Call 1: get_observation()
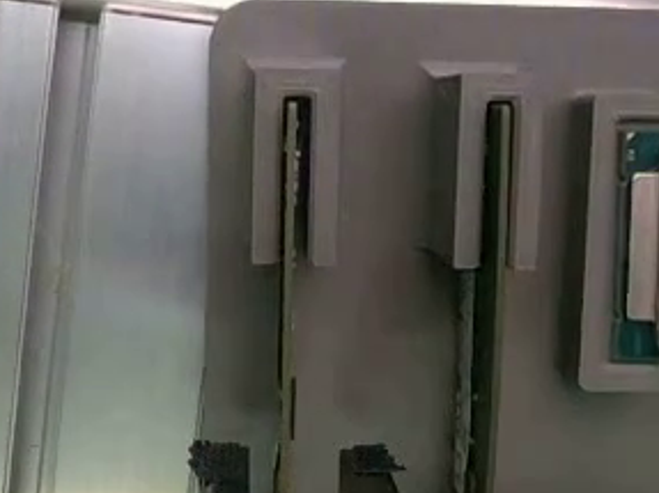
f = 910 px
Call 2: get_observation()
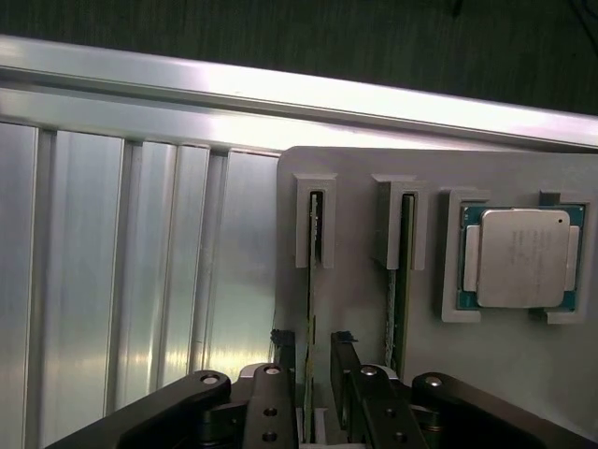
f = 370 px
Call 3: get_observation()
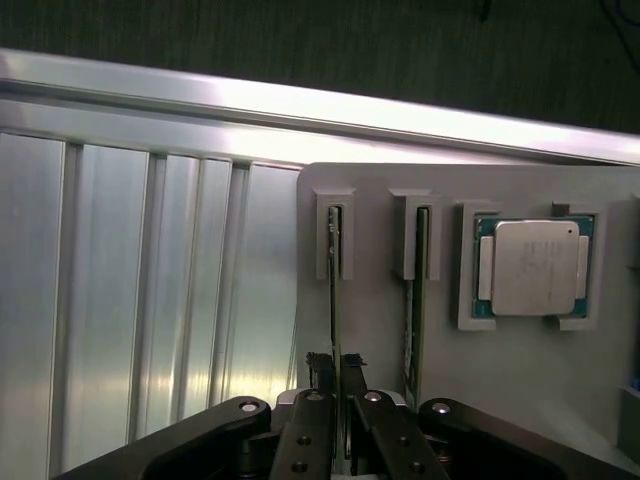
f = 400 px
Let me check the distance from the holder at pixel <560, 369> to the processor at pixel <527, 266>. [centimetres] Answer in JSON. {"estimate_cm": 6.2}
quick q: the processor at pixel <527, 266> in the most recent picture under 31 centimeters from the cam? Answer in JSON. {"estimate": true}
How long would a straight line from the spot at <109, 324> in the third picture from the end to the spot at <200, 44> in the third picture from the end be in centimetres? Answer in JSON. {"estimate_cm": 6.2}
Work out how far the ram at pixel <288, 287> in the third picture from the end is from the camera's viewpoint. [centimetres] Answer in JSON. {"estimate_cm": 16.4}
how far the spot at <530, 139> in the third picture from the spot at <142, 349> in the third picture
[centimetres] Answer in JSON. {"estimate_cm": 21.7}
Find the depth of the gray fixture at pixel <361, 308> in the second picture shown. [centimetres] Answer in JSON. {"estimate_cm": 17.0}
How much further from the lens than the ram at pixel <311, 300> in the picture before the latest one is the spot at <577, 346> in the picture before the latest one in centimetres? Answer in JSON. {"estimate_cm": 2.3}
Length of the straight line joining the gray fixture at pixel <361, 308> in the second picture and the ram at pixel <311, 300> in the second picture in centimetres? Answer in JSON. {"estimate_cm": 3.1}
